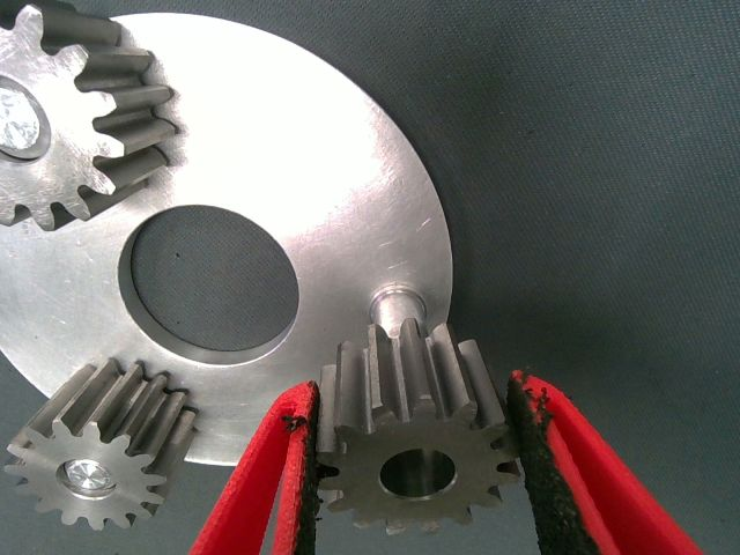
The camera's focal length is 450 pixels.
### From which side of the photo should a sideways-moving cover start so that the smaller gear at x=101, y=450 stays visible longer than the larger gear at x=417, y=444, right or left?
Right

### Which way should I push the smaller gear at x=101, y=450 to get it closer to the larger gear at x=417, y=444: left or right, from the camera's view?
Right

